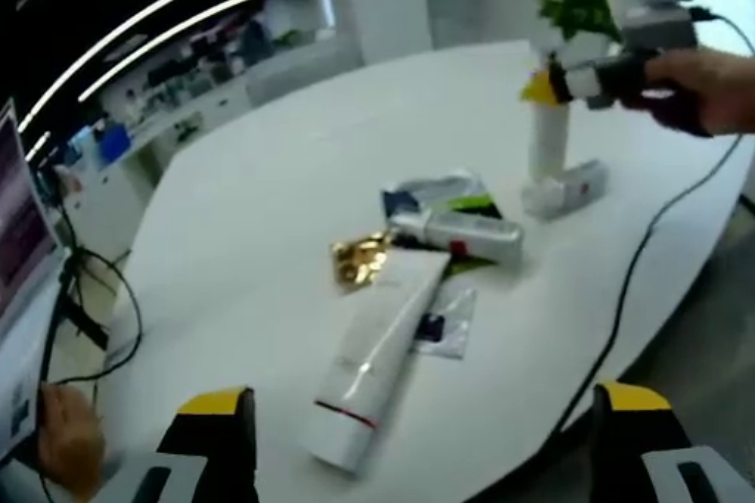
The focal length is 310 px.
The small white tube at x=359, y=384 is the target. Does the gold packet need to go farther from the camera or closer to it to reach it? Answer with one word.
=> closer
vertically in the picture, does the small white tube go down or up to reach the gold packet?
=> up
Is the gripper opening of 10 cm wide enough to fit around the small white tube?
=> yes
